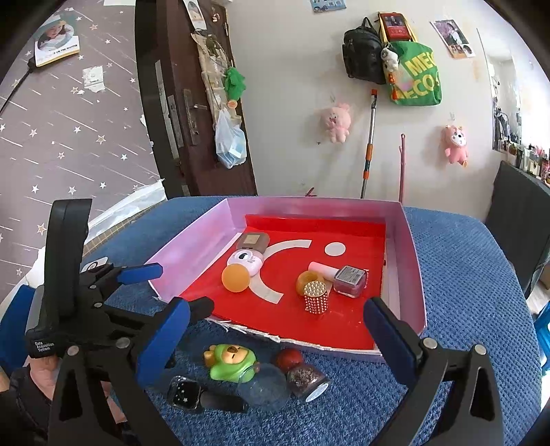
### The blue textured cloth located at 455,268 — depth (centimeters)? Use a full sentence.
In this image, the depth of the blue textured cloth located at 455,268 is roughly 22.8 centimeters.

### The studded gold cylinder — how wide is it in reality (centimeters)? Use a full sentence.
The studded gold cylinder is approximately 2.5 centimeters in width.

